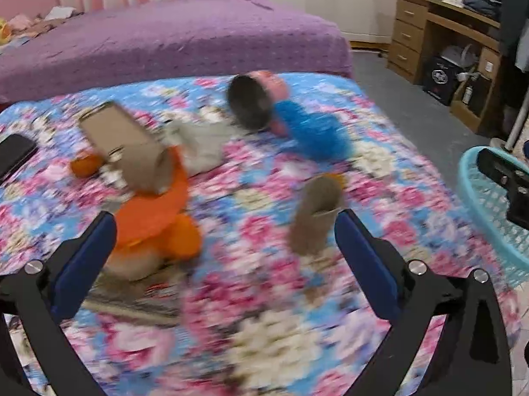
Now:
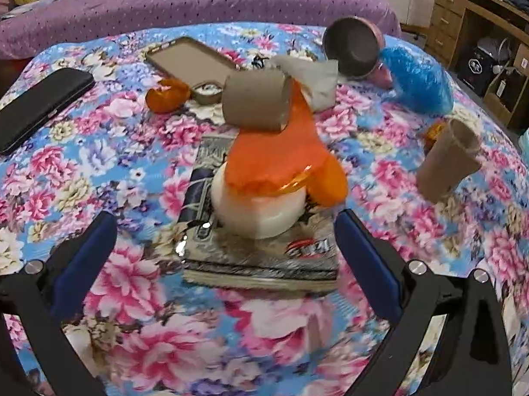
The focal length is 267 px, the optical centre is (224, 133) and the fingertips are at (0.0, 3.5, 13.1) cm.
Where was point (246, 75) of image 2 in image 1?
[137, 148]
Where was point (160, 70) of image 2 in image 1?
[87, 136]
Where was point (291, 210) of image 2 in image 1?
[146, 261]
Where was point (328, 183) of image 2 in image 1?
[174, 243]
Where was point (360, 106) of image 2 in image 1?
[250, 161]
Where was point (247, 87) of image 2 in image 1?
[135, 159]
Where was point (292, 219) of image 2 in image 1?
[150, 268]
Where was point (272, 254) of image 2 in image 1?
[136, 292]
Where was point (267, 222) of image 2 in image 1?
[128, 269]
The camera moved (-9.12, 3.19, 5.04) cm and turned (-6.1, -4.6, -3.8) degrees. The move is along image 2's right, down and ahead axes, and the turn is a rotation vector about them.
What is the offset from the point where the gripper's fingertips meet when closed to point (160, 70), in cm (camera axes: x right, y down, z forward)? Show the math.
Same point in image 1: (87, 136)
Lens distortion: too large to triangulate
Estimated depth ~ 31.4 cm
Right of the camera ~ -7.7 cm
Down from the camera ~ -7.8 cm
Offset = (right, down, depth) - fingertips = (-7.7, -7.8, 31.4) - (0.0, 3.5, 13.1) = (-7.7, -11.3, 18.3) cm
Between the fingers? no
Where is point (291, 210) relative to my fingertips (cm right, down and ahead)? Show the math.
Same point in image 1: (146, 261)
Lens distortion: too large to triangulate
Estimated depth ~ 14.9 cm
Right of the camera ~ 4.0 cm
Down from the camera ~ 4.5 cm
Offset = (right, down, depth) - fingertips = (4.0, 4.5, 14.9) - (0.0, 3.5, 13.1) = (4.0, 1.0, 1.8) cm
Between the fingers? maybe
